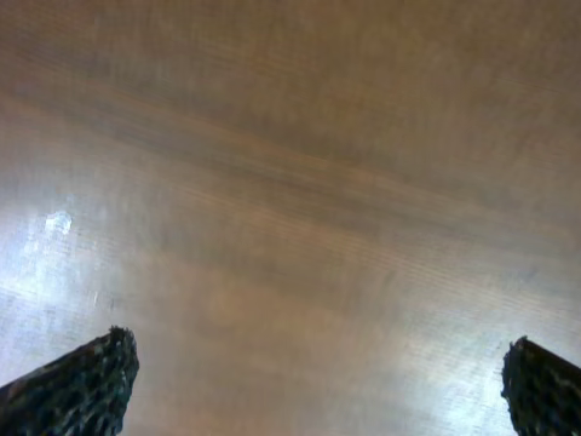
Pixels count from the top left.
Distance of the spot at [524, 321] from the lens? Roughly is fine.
21 centimetres.
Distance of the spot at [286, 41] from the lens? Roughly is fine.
19 centimetres.
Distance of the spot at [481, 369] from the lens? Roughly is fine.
23 centimetres.
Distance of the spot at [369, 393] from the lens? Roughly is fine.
24 centimetres.
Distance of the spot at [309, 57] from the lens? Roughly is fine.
19 centimetres.
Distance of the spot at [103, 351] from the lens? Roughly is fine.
9 centimetres.
